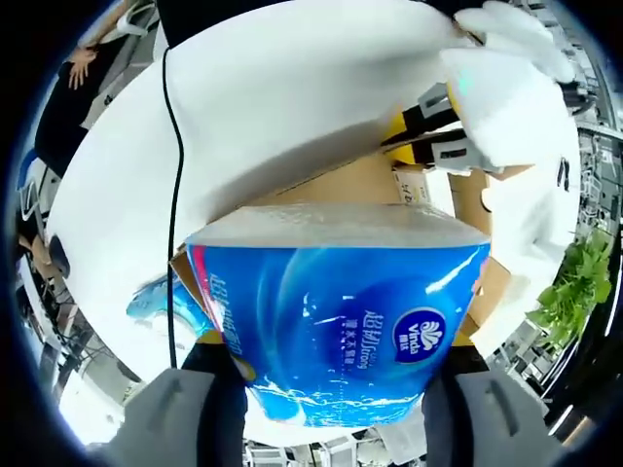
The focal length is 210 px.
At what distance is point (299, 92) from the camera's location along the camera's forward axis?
0.601 ft

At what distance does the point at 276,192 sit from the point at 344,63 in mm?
177

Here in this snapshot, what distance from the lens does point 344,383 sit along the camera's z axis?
0.203 feet

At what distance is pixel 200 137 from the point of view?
17.6 centimetres

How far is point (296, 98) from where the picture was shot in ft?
0.607

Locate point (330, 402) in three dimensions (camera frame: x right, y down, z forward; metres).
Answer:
(0.002, 0.070, 0.065)

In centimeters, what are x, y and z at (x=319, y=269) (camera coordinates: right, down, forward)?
(-0.1, 0.8, 5.1)

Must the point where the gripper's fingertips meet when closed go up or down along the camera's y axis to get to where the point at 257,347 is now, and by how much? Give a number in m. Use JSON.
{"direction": "up", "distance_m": 0.018}

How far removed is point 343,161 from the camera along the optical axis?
21.8 centimetres

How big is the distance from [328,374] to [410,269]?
1.82 inches

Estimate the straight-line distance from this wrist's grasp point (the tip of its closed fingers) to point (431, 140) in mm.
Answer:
163

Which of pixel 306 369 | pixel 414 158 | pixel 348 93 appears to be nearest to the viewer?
pixel 306 369

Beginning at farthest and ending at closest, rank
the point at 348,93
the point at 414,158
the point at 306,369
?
the point at 348,93 → the point at 414,158 → the point at 306,369

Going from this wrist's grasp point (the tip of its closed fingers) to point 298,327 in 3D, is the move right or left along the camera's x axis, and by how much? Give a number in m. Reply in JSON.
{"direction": "left", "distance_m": 0.019}

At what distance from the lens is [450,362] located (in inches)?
2.37

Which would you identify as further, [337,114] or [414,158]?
[337,114]

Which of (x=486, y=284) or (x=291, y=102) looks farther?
(x=486, y=284)

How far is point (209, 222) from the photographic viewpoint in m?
0.209

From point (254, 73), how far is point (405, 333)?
25.9 cm

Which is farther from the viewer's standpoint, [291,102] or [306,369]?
[291,102]

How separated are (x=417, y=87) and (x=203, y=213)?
314 mm

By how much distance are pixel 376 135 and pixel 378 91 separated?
0.059m

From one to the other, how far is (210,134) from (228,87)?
0.195ft

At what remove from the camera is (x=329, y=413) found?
68 millimetres

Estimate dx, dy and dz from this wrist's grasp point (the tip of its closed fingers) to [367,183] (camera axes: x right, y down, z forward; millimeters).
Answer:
(37, -115, 94)

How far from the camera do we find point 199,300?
135 millimetres

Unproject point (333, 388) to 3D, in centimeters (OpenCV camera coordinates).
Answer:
(0.3, 5.8, 6.3)
